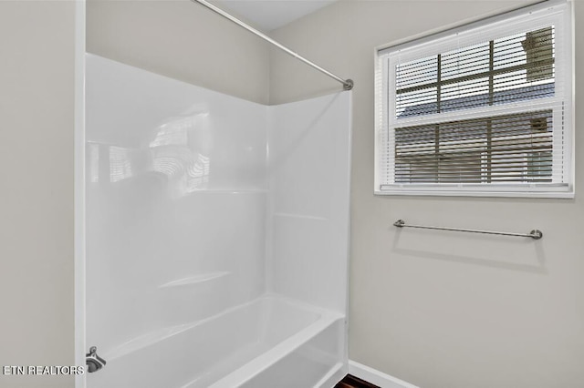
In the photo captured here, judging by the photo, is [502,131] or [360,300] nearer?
[502,131]

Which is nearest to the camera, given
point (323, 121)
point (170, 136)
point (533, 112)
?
point (533, 112)

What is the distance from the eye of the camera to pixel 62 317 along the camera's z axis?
688 mm

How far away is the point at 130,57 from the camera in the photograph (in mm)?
1790

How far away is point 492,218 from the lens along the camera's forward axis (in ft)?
5.40

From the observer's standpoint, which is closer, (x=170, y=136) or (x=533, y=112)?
(x=533, y=112)

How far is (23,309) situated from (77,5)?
663mm

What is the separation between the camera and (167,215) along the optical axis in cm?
189

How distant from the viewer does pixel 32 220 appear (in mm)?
645

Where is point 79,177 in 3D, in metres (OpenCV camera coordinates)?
(-0.49, -0.04, 0.72)

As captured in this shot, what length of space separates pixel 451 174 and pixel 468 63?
24.8 inches

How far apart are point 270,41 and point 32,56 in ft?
3.71

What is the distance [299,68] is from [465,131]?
4.22 feet

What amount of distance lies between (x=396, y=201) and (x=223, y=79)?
1.49 meters

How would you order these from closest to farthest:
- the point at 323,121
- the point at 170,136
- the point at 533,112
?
the point at 533,112
the point at 170,136
the point at 323,121

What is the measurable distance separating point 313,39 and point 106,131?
1.57 m

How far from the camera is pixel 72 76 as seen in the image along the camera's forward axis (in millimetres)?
705

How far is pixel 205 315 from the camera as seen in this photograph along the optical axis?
6.87 ft

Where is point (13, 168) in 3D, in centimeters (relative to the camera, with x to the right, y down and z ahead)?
(-55, -5, 62)

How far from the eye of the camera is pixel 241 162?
2342 millimetres

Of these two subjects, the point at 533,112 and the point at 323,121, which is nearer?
the point at 533,112

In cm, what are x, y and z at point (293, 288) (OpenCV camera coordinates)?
(1, 72, 240)

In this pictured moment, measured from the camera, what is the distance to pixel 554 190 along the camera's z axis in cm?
149
